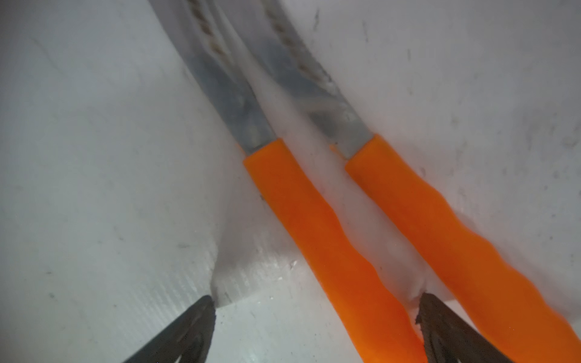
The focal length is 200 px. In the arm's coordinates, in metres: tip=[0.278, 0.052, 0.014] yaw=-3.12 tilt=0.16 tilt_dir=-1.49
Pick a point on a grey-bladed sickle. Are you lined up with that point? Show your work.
Grey-bladed sickle: at (259, 20)
Where the gripper would land: (306, 303)
Gap right in the picture: about -0.017 m
Gap up in the picture: about 0.103 m
Picture right, in the arm's axes = (cos(yaw), sin(yaw)) = (cos(-3.12), sin(-3.12)) = (-1.000, -0.022)
Picture up, in the arm's axes = (-sin(yaw), cos(yaw)) = (0.022, -1.000)
Move = gap right * picture right + gap up * picture up = -0.017 * (-1.000, -0.022) + 0.103 * (0.022, -1.000) = (0.019, -0.103) m
Goal = tip + move = (0.278, 0.052) + (0.019, -0.103) = (0.297, -0.051) m
Distance to move = sqrt(0.019^2 + (-0.103)^2) = 0.105 m
Lined up (within 0.02 m)? 0.105 >= 0.02, so no
